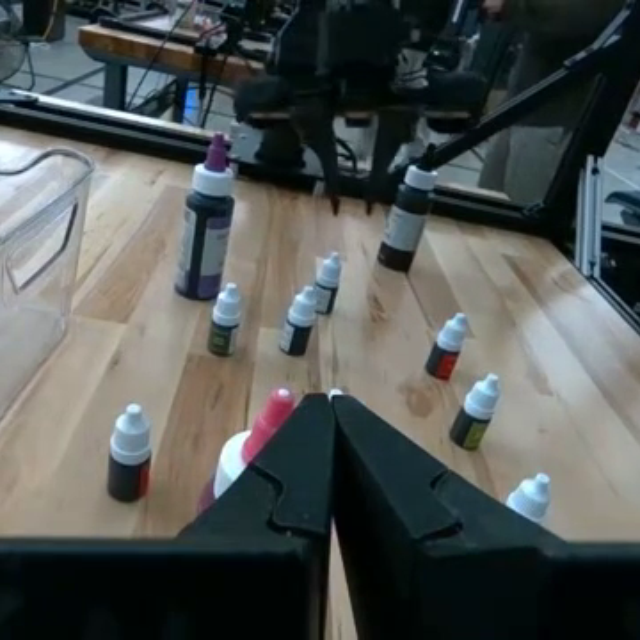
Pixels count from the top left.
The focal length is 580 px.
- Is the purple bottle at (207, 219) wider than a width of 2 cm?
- Yep.
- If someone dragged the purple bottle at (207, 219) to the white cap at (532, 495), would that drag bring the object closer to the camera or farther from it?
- Closer.
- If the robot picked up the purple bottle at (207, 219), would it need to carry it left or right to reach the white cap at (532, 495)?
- Right.
